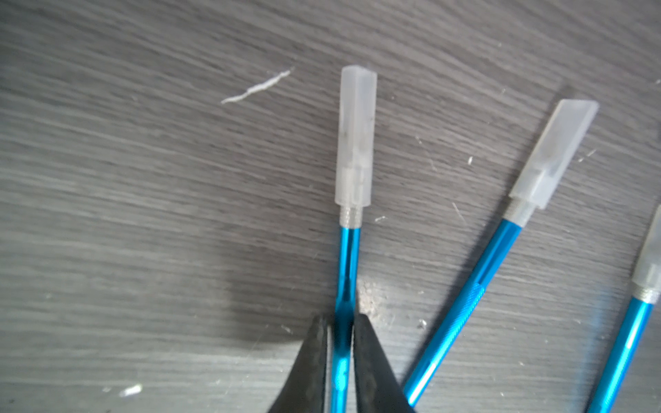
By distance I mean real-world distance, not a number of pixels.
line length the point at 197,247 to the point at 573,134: 6 in
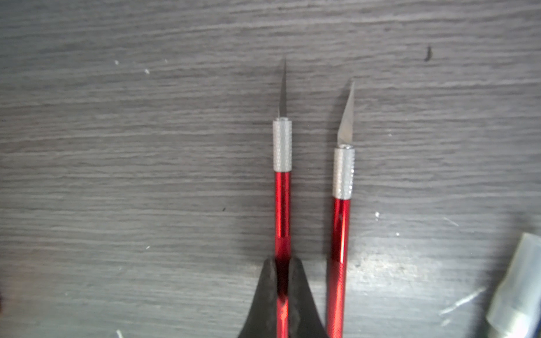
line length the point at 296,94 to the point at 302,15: 1 in
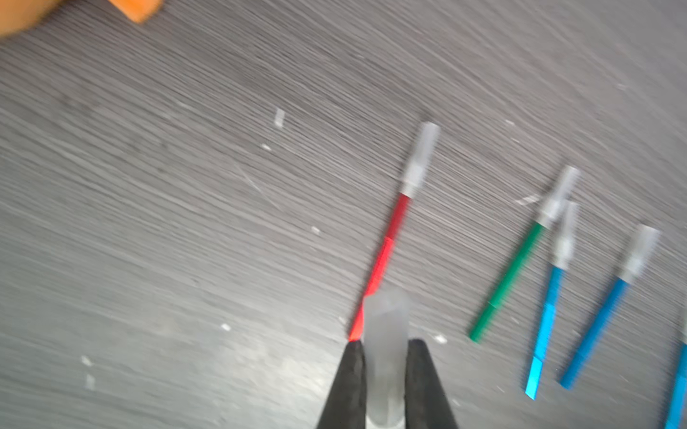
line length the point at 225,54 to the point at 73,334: 6 in
